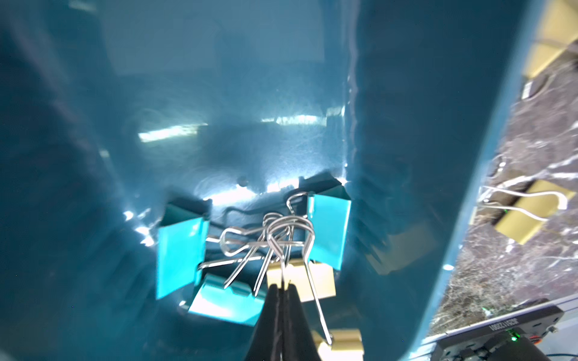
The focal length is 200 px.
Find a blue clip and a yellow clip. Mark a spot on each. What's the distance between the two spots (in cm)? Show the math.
Blue clip: pixel (231, 305), depth: about 13.7 cm
Yellow clip: pixel (322, 271), depth: about 14.5 cm
Gap across the image: about 6.5 cm
Depth gap = 14.5 - 13.7 = 0.8 cm
Total distance = sqrt(gap across the image^2 + depth gap^2) = sqrt(6.5^2 + 0.8^2) = 6.5 cm
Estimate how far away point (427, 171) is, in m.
0.084
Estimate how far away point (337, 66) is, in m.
0.102
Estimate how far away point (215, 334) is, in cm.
14.8
